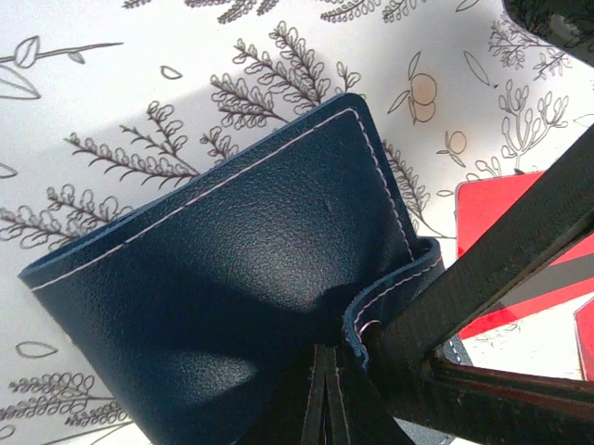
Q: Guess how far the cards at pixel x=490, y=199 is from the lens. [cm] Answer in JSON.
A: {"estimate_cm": 12.9}
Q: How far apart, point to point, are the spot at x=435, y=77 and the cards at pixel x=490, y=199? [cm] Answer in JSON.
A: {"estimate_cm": 4.5}
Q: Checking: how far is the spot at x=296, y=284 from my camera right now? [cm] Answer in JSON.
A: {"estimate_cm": 8.9}
